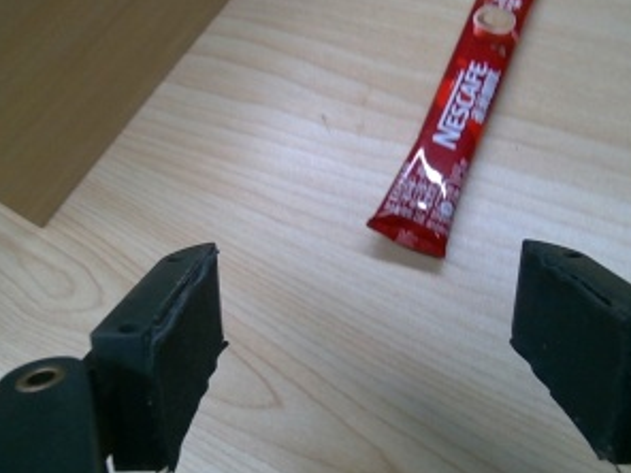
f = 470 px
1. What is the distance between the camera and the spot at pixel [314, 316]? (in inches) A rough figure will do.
6 inches
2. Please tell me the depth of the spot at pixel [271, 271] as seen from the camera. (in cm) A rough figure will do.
16 centimetres
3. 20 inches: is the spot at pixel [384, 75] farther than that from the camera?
no
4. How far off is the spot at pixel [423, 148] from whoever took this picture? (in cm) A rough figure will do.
16 centimetres
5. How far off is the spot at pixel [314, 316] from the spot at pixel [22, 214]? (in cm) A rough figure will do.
12 centimetres
